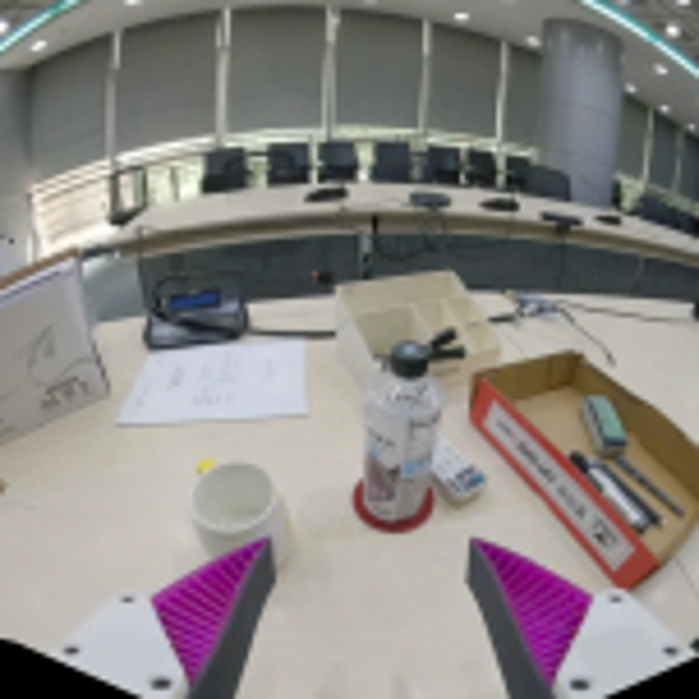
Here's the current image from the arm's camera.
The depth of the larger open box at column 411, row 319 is 0.633 metres.
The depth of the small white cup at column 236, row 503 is 0.376 metres.
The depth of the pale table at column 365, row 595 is 0.321 metres.
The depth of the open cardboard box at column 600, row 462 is 0.446 metres.
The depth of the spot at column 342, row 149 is 4.601 metres.
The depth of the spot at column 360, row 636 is 0.284 metres.
